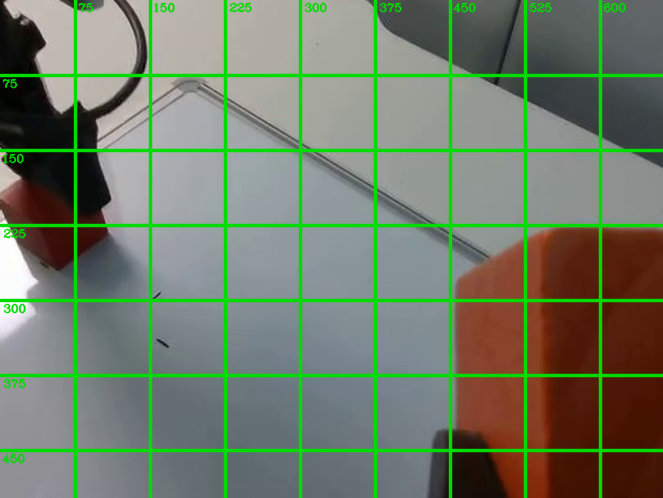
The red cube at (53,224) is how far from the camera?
564 mm from the camera.
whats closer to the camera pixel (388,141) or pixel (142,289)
Pixel (142,289) is closer.
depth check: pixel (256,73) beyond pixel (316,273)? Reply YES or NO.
YES
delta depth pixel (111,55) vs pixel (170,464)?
Looks like 260 mm.
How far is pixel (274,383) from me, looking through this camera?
544 mm.
